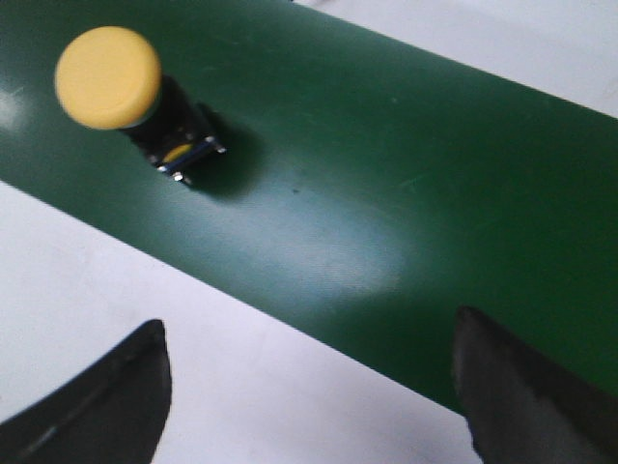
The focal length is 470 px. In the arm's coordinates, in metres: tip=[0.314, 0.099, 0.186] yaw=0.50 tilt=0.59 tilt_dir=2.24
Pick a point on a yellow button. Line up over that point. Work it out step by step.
Yellow button: at (107, 78)
Where the gripper would land: (342, 340)
Offset right in the image ≈ -0.071 m
Offset up in the image ≈ 0.088 m
Image right, in the arm's axes = (cos(yaw), sin(yaw)) = (cos(0.50), sin(0.50)) = (0.878, 0.479)
Image up, in the arm's axes = (-sin(yaw), cos(yaw)) = (-0.479, 0.878)
Move = offset right × image right + offset up × image up = -0.071 × (0.878, 0.479) + 0.088 × (-0.479, 0.878) = (-0.104, 0.043) m
Goal = tip + move = (0.314, 0.099) + (-0.104, 0.043) = (0.210, 0.142) m
Length of the move = √((-0.104)² + 0.043²) = 0.113 m
Lined up before moving (within 0.02 m)? 0.113 ≥ 0.02, so no
